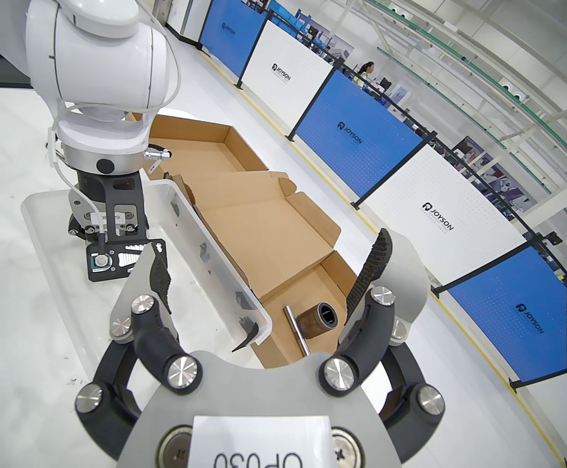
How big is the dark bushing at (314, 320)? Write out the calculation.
True span ≈ 7.6 cm
Opposite edges: (299, 327), (335, 312)
Span in the image = sqrt((335 - 299)^2 + (327 - 312)^2) = 39 px
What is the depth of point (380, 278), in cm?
8.7
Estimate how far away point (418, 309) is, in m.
0.084
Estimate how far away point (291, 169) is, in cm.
248.7
